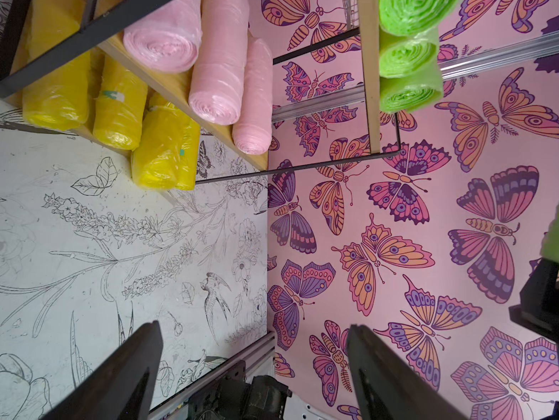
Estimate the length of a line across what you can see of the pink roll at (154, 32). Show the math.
Physical size ≈ 5.4 cm
Endpoints: (123, 33), (201, 32)
Size in pixels = √((201 - 123)² + (33 - 32)²) = 78 px
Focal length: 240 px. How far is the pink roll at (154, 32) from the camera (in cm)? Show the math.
Depth = focal length · physical size / size in pixels = 240 · 5.4 / 78 = 16.6 cm
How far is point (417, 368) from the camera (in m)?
0.62
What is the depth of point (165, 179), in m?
0.36
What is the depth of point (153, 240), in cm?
40.1
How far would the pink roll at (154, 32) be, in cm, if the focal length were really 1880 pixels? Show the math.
Depth = focal length · physical size / size in pixels = 1880 · 5.4 / 78 = 130.2 cm
